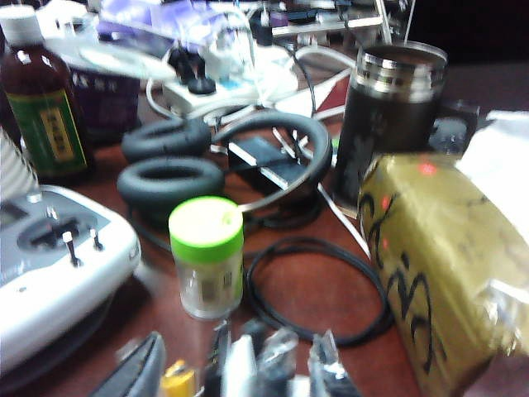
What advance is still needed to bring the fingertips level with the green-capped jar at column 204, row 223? It's 0.146 m.
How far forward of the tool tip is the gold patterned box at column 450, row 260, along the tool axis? The gold patterned box: 0.112 m.
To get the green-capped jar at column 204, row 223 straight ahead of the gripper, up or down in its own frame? In the end effector's frame, pointing straight at the green-capped jar at column 204, row 223 requires the gripper to move down.
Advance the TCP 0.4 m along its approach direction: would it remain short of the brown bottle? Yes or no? No
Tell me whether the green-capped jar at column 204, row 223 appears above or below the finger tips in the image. In the image, the green-capped jar at column 204, row 223 is above the finger tips.
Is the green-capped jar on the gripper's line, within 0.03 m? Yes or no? No
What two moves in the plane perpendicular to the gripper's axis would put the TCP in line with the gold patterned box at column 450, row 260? The gripper should go 0.114 m right and 0.067 m down.
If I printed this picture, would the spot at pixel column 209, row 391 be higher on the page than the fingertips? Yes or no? No.
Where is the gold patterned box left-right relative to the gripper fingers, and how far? Roughly 0.114 m right.
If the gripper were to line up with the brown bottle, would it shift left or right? Confirmed: left.
